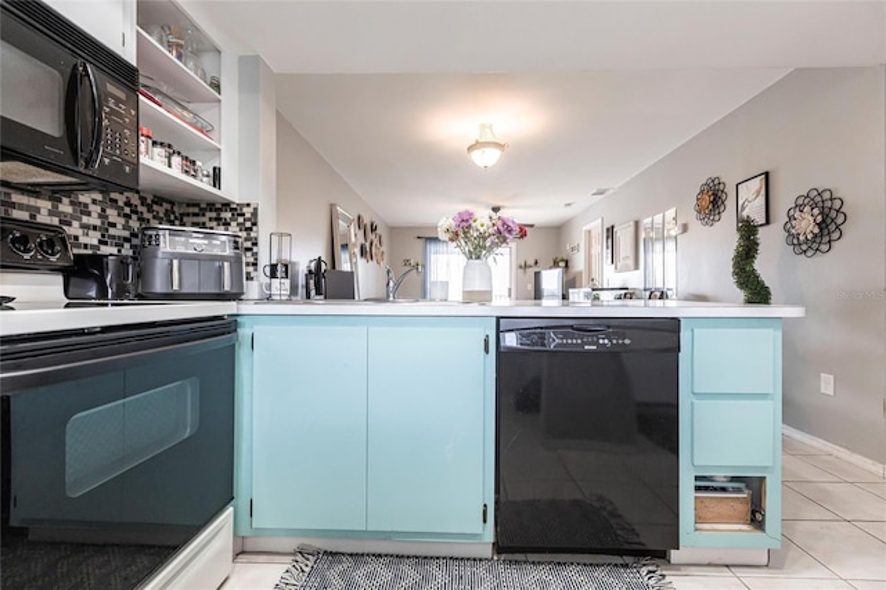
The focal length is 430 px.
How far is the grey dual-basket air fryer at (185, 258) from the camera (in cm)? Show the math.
Edges: (138, 262), (244, 262)
Real span ≈ 39.6 cm
Apparent span = 244 - 138 = 106 px
Depth = focal length * real span / apparent span = 430 * 39.6 / 106 = 160.6 cm
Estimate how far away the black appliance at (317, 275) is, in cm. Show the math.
Edges: (317, 256), (313, 299)
Real span ≈ 31.5 cm
Apparent span = sqrt((317 - 313)^2 + (299 - 256)^2) = 43 px
Depth = focal length * real span / apparent span = 430 * 31.5 / 43 = 315.0 cm
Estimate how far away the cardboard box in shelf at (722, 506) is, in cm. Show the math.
Edges: (694, 508), (750, 508)
Real span ≈ 19.0 cm
Apparent span = 750 - 694 = 56 px
Depth = focal length * real span / apparent span = 430 * 19.0 / 56 = 145.9 cm
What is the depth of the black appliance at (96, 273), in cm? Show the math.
Edges: (63, 276), (137, 276)
Real span ≈ 23.6 cm
Apparent span = 137 - 63 = 74 px
Depth = focal length * real span / apparent span = 430 * 23.6 / 74 = 137.1 cm
